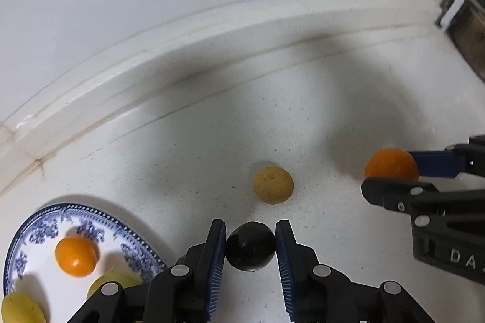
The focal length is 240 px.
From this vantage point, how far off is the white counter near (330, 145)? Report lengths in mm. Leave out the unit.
199
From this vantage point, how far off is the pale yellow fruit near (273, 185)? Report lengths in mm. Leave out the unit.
160
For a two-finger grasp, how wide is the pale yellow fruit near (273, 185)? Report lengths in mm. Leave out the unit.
29
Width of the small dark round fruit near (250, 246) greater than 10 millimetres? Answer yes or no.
yes
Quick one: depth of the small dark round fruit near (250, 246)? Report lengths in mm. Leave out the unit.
114
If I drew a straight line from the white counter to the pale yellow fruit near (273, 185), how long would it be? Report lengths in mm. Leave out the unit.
74
